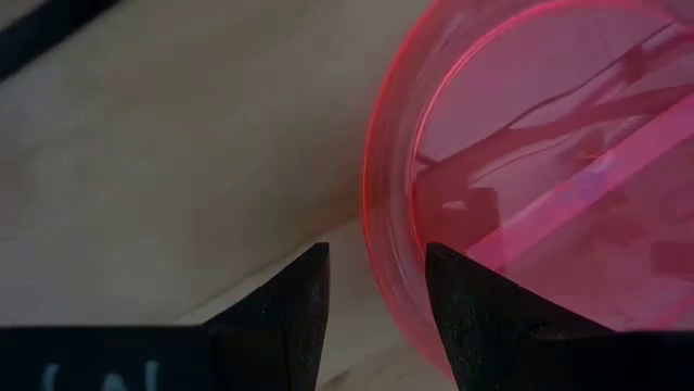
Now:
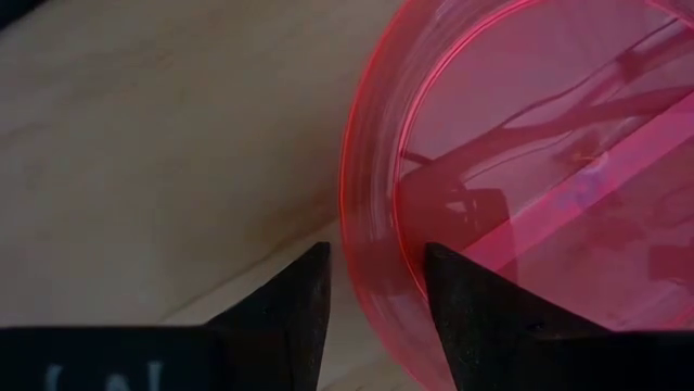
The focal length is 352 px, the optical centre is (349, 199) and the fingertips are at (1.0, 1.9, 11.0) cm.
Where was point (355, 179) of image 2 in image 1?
[375, 179]
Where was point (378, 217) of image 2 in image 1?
[396, 215]
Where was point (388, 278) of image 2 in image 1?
[405, 271]
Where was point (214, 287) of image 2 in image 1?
[240, 279]
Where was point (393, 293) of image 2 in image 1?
[407, 285]
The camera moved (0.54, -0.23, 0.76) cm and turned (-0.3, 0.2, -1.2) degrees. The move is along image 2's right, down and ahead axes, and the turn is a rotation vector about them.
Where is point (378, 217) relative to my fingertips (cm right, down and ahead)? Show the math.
Match in image 1: (396, 215)
Lens distortion: small, but the point shifts too little to triangulate reliably
Depth: about 11.6 cm
Right of the camera = (x - centre x) * depth / focal length = (378 - 349) * 11.6 / 352 = 1.0 cm
Down from the camera = (y - centre y) * depth / focal length = (217 - 199) * 11.6 / 352 = 0.6 cm
Offset = (right, down, depth) - fingertips = (1.0, 0.6, 11.6) - (1.0, 1.9, 11.0) = (0.0, -1.3, 0.6) cm
Between the fingers? maybe
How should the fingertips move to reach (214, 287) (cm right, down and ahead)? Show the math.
Match in image 1: (240, 279)
Lens distortion: small
With the camera's turn undone = (240, 279) rotated by (0.3, -0.2, 1.2) degrees = (237, 275)
Disparity in x = 237 - 214 = 23 px
Pixels from centre = 237 - 349 = -112 px
Depth = (focal length * move right - pixels from centre * move ahead) / disparity = (352 * 0.54 - (-112) * 0.76) / 23 = (190.08 - (-85.12)) / 23 = 275.2 / 23 = 12.0 cm
Right of the camera = (x - centre x) * depth / focal length = (214 - 349) * 12.0 / 352 = -4.6 cm
Down from the camera = (y - centre y) * depth / focal length = (287 - 199) * 12.0 / 352 = 3.0 cm
Offset = (right, down, depth) - fingertips = (-4.6, 3.0, 12.0) - (1.0, 1.9, 11.0) = (-5.6, 1.1, 1.0) cm
Between the fingers? no
